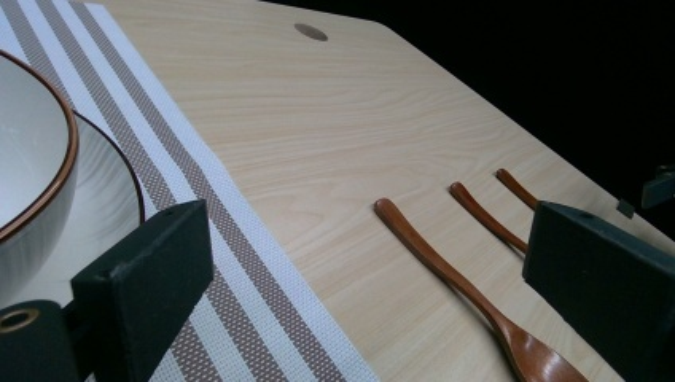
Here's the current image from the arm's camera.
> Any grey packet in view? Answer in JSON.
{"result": false}
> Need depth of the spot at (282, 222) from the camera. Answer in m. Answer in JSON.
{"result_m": 0.211}
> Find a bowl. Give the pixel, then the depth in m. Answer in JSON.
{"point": [32, 159], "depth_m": 0.115}
